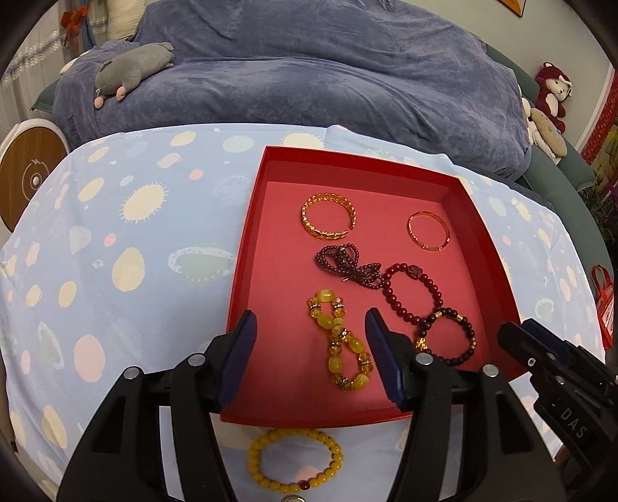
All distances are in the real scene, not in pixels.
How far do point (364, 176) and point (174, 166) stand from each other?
0.249 meters

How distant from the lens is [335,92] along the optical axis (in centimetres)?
64.7

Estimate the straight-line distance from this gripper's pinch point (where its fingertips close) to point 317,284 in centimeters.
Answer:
7.3

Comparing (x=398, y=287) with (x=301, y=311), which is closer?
(x=301, y=311)

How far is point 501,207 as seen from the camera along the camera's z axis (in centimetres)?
31.8

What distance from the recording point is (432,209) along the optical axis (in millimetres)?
278

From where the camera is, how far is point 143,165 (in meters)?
0.270

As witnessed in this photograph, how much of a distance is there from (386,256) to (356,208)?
0.065 metres

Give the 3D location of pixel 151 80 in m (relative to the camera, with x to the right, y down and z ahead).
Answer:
(-0.635, -0.687, 0.610)

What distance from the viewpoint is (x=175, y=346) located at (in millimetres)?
155

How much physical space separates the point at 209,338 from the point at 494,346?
26.3cm

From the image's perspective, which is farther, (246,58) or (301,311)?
(246,58)

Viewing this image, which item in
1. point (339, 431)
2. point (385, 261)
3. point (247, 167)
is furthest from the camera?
point (247, 167)

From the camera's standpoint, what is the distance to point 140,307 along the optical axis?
166 mm

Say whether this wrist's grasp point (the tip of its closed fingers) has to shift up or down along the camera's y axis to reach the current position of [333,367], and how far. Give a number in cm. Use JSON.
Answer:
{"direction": "down", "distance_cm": 5.0}

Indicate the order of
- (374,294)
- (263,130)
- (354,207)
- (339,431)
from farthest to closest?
(263,130) > (354,207) > (374,294) > (339,431)

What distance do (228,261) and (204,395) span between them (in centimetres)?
15.2

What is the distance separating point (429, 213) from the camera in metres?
0.267

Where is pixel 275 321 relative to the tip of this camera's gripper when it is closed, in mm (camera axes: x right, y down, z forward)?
(-27, 21, 48)

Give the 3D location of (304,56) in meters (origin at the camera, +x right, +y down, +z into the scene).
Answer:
(-0.024, -0.870, 0.800)

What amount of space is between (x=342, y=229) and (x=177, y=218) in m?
0.174

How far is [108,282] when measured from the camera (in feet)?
0.562

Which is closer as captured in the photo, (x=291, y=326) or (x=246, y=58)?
(x=291, y=326)

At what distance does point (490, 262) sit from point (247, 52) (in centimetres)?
120.6

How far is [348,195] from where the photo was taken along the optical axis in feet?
0.879

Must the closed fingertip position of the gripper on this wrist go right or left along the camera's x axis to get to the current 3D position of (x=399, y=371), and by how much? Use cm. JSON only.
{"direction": "right", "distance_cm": 3.2}

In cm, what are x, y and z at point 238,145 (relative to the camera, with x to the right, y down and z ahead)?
(-10.2, -15.3, 30.9)
